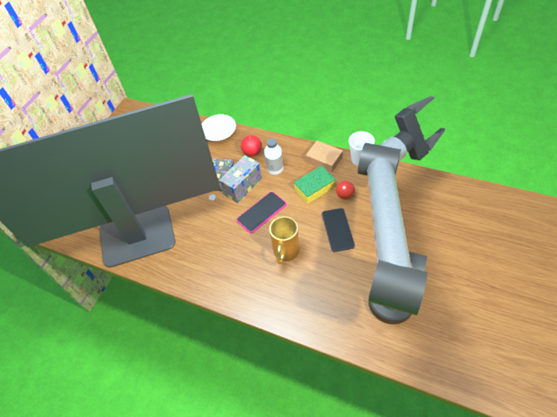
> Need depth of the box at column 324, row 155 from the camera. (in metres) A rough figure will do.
1.5
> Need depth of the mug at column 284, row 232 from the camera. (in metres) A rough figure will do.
1.3
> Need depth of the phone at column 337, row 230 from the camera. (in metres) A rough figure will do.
1.3
